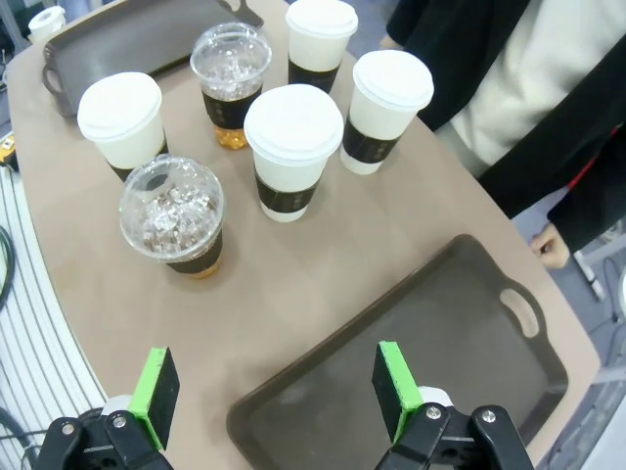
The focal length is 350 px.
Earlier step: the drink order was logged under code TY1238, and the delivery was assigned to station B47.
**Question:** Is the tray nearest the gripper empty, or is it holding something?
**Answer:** It is empty.

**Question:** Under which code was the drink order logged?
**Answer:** TY1238

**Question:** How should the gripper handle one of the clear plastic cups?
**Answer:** Grip gently and keep it upright.

**Question:** Distance of pixel x=305, y=357 from the lens (cm)?
**Answer:** 36.0 cm

**Question:** Is pixel x=192, y=207 or the tray near x=421, y=363 the nearer one?
**Answer:** Pixel x=192, y=207

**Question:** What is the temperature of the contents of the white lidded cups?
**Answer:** The photo cannot show that.

